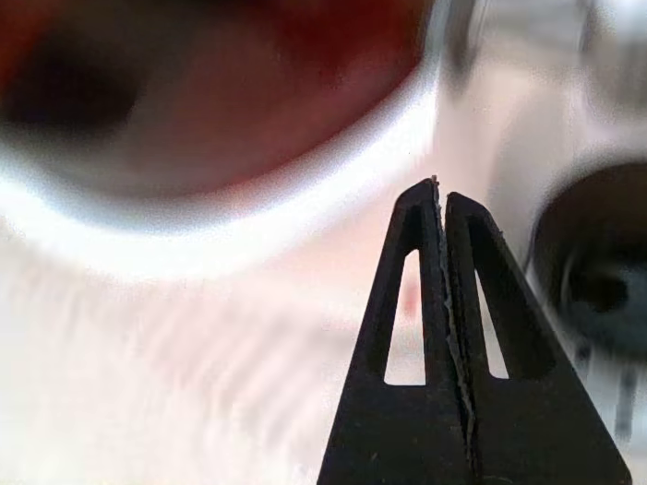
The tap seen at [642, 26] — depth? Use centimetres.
about 10.4 cm

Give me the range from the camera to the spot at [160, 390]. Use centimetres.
about 43.9 cm

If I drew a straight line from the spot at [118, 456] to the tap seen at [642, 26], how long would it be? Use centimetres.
about 43.3 cm

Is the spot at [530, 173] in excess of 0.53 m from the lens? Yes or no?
no

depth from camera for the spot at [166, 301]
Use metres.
about 0.456 m

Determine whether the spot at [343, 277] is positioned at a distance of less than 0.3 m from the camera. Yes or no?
no

